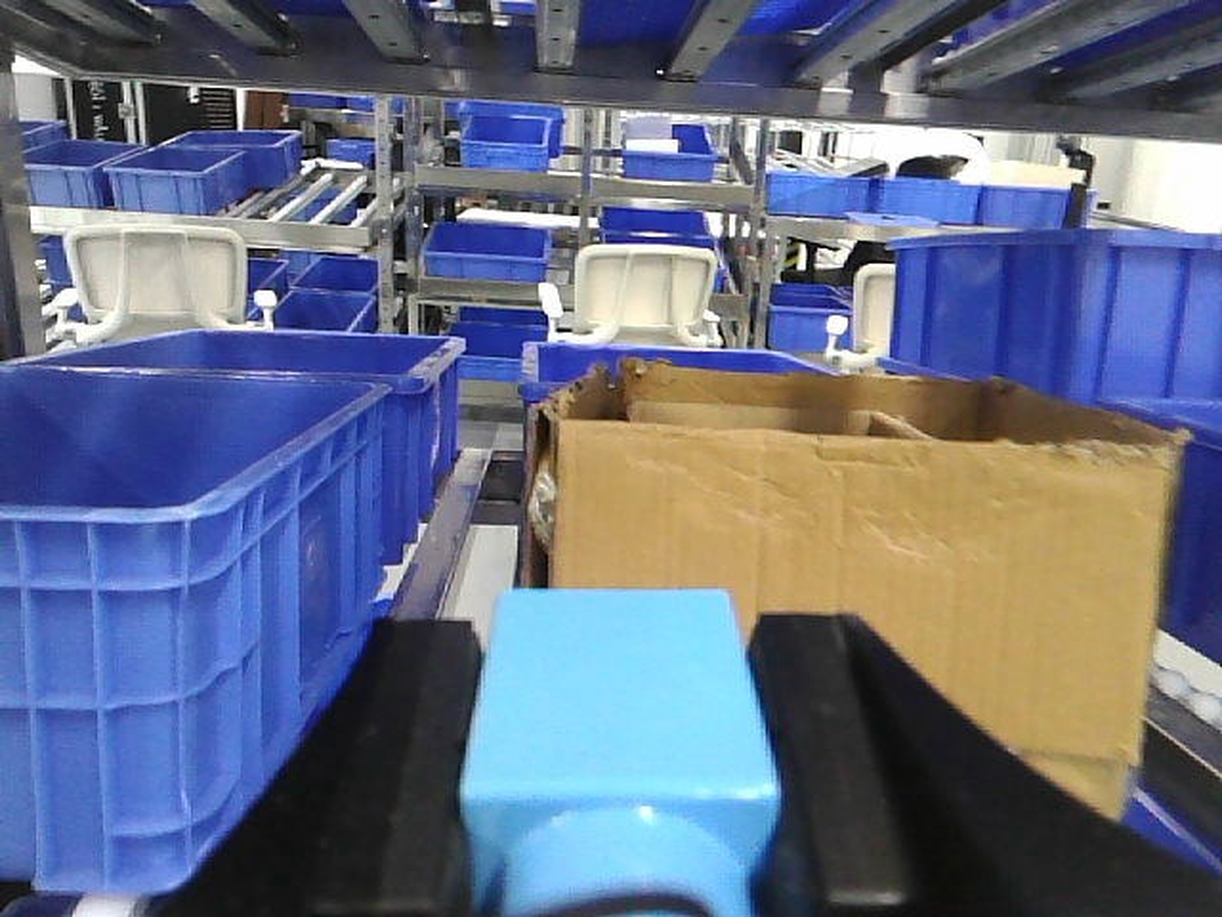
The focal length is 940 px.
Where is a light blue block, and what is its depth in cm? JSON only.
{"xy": [621, 774], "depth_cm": 8.5}
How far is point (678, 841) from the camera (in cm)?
8.2
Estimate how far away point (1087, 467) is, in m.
0.448
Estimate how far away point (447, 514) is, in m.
0.945
